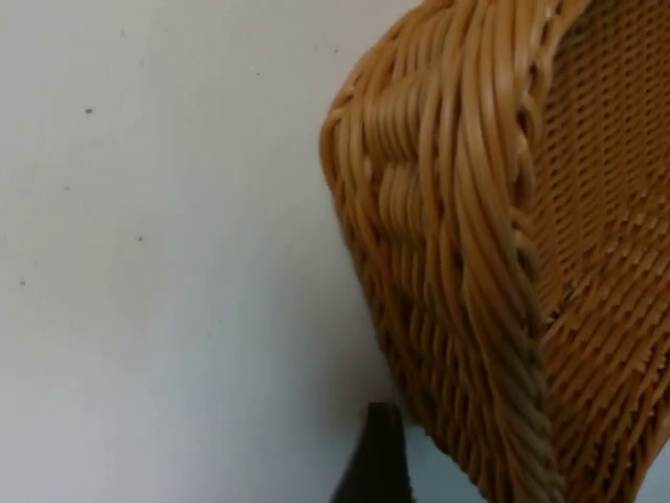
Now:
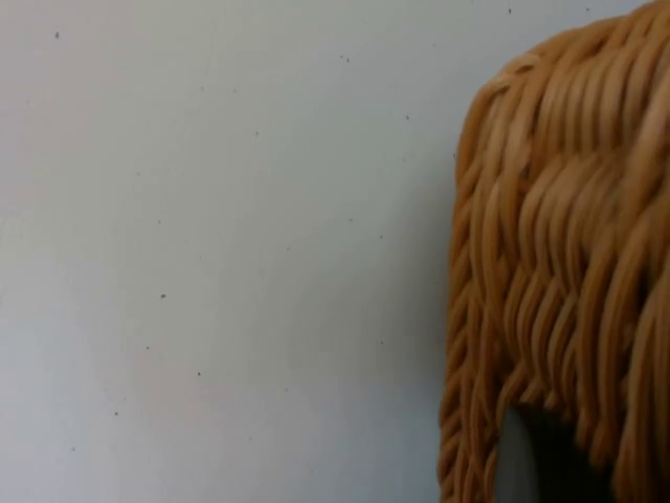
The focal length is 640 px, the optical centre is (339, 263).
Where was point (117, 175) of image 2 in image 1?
out of view
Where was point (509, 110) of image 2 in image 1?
moved
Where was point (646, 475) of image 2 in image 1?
on the gripper
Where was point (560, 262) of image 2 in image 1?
moved
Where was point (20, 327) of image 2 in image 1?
out of view
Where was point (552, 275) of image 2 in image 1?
moved
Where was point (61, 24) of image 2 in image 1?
out of view
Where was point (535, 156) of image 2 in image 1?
moved
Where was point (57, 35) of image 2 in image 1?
out of view
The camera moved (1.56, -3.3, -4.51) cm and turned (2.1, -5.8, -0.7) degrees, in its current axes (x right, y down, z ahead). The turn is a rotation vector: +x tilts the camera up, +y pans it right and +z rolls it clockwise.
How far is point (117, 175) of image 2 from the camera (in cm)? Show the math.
Same point in image 1: out of view, so can't triangulate
Estimated depth ~ 16.4 cm
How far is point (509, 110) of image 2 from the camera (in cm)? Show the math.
Same point in image 1: it moved, so can't triangulate
Estimated depth ~ 13.4 cm
